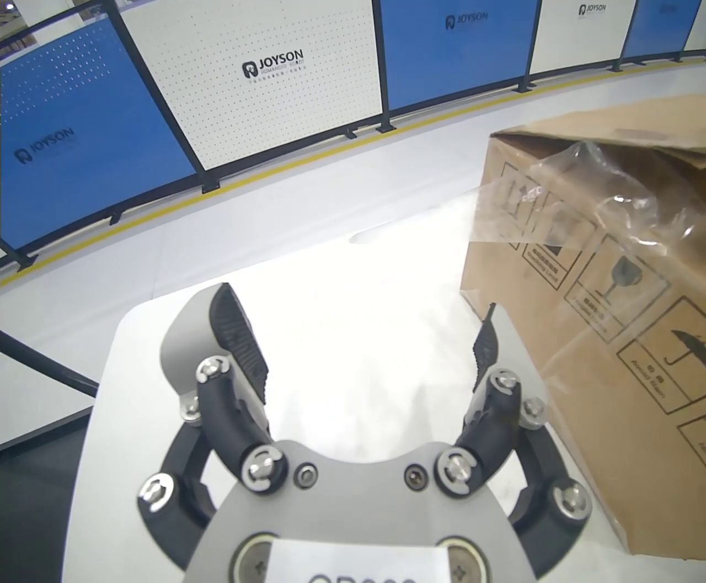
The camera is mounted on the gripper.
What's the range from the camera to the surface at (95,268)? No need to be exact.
1.5 metres.
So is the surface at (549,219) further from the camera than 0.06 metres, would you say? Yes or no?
Yes.
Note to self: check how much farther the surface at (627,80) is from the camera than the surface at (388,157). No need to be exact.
0.4 metres.
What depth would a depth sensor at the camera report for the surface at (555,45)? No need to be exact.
2.0 metres.
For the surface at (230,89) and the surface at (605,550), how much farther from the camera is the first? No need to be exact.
1.4 metres.
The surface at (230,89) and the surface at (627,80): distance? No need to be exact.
3.5 metres.
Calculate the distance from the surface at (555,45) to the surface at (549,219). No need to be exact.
3.2 metres.
